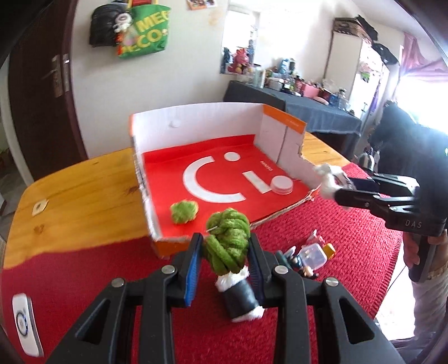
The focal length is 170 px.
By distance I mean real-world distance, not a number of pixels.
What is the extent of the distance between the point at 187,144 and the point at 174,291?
32.6cm

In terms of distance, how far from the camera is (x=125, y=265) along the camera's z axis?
0.166 m

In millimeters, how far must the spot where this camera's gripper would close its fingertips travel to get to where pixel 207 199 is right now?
137

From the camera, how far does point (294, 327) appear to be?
44 mm

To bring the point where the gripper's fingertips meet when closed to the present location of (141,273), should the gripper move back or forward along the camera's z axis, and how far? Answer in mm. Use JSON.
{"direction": "forward", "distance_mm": 34}

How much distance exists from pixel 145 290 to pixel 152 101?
1.384 meters

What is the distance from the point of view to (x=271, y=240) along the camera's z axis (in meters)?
0.223

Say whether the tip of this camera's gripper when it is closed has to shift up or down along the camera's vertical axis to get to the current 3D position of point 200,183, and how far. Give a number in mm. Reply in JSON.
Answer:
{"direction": "up", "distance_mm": 50}

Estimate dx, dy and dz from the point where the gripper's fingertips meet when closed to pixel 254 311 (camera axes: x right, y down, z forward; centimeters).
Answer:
(3.0, 8.0, 0.6)

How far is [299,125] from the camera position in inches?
11.28

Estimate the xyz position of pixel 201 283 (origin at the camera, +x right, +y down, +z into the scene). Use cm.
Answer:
(-2.4, 9.9, 17.0)

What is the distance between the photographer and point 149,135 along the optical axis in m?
0.291

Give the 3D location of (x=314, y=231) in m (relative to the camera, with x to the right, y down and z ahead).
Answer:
(0.132, 0.057, 0.222)

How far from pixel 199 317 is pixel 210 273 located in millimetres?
54

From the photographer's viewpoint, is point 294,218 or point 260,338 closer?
point 260,338

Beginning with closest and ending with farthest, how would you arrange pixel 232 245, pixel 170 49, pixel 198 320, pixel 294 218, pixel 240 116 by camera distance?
pixel 232 245 → pixel 198 320 → pixel 294 218 → pixel 240 116 → pixel 170 49

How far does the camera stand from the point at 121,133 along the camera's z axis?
1111 mm

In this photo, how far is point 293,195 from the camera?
0.283 metres

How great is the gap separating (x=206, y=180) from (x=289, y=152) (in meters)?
0.176

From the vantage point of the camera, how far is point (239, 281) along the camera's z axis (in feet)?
0.520

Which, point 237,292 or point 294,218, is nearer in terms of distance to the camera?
point 237,292

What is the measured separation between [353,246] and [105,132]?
1466mm

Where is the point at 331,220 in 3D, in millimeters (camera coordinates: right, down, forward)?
(188, 48, 256)

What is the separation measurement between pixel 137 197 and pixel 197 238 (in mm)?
186

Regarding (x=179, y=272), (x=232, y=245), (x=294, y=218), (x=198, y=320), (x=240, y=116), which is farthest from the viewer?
(x=240, y=116)

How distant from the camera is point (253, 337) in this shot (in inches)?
5.00

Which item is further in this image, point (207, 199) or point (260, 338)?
point (207, 199)
